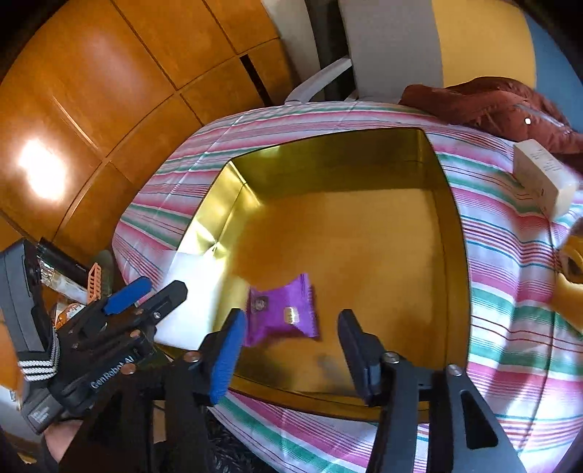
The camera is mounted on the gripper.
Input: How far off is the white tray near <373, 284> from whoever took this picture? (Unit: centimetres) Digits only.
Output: No white tray in view.
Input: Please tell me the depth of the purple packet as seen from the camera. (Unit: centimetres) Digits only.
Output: 17.2
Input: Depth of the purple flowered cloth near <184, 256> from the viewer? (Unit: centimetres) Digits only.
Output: No purple flowered cloth in view.
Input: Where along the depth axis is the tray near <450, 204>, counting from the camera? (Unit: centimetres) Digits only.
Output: 14.2
